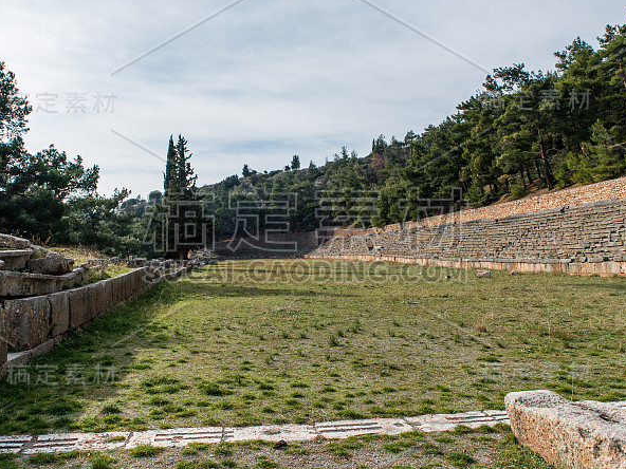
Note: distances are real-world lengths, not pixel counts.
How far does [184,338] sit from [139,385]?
3.09 metres

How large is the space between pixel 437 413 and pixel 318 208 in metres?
73.5

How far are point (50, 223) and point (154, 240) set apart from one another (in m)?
10.5

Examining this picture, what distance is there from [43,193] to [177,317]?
14.9 m

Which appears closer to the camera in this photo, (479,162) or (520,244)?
(520,244)

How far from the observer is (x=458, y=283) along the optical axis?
18.1 meters

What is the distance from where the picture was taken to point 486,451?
3.62 meters

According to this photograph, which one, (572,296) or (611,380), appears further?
(572,296)

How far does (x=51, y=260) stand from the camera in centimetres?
897

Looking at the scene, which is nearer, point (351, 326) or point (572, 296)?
point (351, 326)

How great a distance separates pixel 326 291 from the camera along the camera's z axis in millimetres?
17398

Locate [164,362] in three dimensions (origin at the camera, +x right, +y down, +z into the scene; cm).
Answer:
(-212, 183, 688)

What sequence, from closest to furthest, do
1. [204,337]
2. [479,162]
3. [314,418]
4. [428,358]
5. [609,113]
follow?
[314,418] → [428,358] → [204,337] → [609,113] → [479,162]

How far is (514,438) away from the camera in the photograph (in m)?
3.79

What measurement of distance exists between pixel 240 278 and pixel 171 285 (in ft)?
14.8

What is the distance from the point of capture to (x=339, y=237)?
5963 cm

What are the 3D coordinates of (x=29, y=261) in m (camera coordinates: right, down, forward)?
(-5.27, 0.50, 8.90)

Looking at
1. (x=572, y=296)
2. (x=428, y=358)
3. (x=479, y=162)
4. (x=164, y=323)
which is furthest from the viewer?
(x=479, y=162)

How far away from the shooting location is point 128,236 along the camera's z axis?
3311 cm

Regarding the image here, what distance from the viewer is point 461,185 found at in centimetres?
4430

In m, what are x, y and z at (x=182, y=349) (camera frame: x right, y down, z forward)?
(-2.12, 1.87, 7.84)

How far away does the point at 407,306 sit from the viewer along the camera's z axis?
12429 mm

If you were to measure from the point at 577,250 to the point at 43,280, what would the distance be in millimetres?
18808
